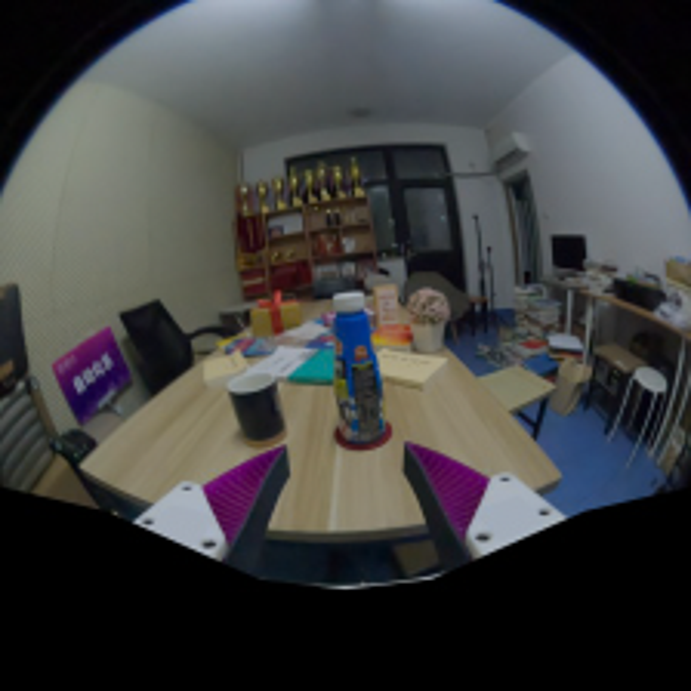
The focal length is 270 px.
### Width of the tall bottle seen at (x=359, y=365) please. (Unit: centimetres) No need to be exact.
6 centimetres

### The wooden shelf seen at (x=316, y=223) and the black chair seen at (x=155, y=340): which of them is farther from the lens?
the wooden shelf

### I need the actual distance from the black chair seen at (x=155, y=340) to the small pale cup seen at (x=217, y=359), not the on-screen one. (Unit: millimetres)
1038 millimetres

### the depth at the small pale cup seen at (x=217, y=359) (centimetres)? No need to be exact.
81 centimetres

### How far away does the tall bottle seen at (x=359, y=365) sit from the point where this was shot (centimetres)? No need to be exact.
34 centimetres

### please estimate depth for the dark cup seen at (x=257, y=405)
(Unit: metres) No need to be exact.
0.37 metres

